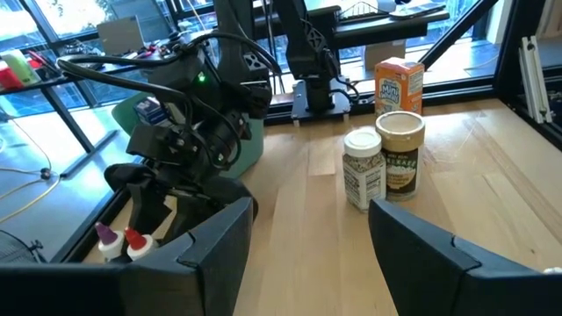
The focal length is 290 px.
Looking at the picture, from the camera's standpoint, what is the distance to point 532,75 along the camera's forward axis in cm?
48.4

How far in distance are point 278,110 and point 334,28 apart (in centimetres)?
46.6

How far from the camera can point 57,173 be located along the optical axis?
8.204ft

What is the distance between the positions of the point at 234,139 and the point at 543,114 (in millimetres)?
515

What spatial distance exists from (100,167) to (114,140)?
483 mm

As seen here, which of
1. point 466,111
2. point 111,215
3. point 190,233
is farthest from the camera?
point 466,111

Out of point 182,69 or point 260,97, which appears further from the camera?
point 260,97

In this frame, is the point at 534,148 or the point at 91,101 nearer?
the point at 534,148

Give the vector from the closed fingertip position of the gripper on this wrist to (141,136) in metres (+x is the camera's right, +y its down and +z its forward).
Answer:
(-0.155, -0.044, 0.179)

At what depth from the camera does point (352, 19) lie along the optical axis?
3.416 feet

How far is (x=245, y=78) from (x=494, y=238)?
1.158 ft

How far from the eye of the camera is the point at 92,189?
2.205 m

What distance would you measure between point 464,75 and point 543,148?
260 mm

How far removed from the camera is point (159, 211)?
338 mm

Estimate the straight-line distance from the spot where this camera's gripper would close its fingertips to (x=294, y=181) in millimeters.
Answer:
370

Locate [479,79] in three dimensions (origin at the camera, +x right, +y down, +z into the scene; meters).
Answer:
(0.411, -0.171, 0.591)

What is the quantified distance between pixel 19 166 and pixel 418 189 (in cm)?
367.2

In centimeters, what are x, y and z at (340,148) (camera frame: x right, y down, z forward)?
(10.5, -2.2, 52.9)

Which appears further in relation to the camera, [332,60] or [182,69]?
[332,60]

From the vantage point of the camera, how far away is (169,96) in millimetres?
301

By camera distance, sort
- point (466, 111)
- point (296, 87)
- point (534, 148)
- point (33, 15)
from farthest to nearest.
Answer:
1. point (33, 15)
2. point (296, 87)
3. point (466, 111)
4. point (534, 148)

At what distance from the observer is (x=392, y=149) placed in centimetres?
35.2

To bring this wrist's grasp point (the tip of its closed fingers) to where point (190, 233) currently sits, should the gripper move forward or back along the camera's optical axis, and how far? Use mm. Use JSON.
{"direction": "back", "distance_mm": 35}

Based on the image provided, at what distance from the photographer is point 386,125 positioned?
1.193 ft

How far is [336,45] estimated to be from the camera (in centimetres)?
99.5

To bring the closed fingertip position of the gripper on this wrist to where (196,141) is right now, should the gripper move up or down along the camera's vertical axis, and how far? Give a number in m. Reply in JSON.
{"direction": "up", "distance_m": 0.039}

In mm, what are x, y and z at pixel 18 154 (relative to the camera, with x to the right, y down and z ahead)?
(-2851, -63, 3019)
